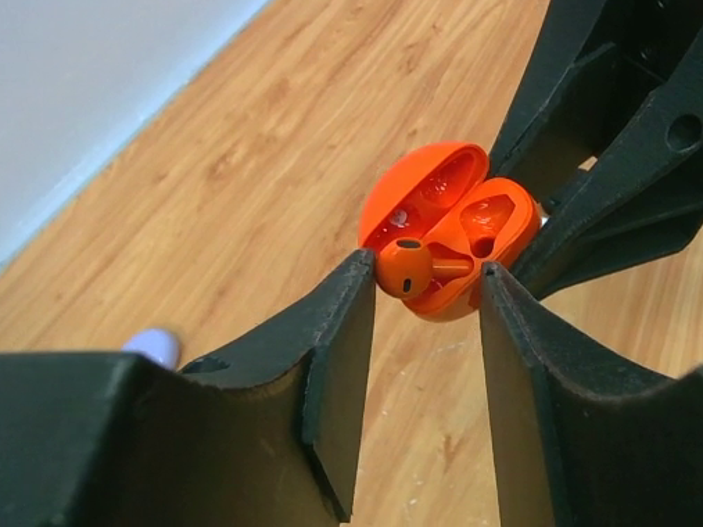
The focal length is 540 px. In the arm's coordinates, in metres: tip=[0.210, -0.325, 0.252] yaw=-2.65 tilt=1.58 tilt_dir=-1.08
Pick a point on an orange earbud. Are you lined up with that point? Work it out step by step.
Orange earbud: pixel (409, 268)
Spot straight below the gripper: (426, 267)
Error right in the picture ≈ -0.003 m
Error up in the picture ≈ -0.004 m
Picture right, in the arm's axes = (cos(yaw), sin(yaw)) = (cos(-2.65), sin(-2.65)) = (-0.882, -0.472)
Picture up, in the arm's axes = (-sin(yaw), cos(yaw)) = (0.472, -0.882)
Move = error right · picture right + error up · picture up = -0.003 · (-0.882, -0.472) + (-0.004) · (0.472, -0.882) = (0.001, 0.005) m
Goal = tip + move = (0.210, -0.325) + (0.001, 0.005) = (0.211, -0.320) m
Distance to move = √(0.001² + 0.005²) = 0.005 m
Lined up (within 0.02 m)? 0.005 < 0.02, so yes
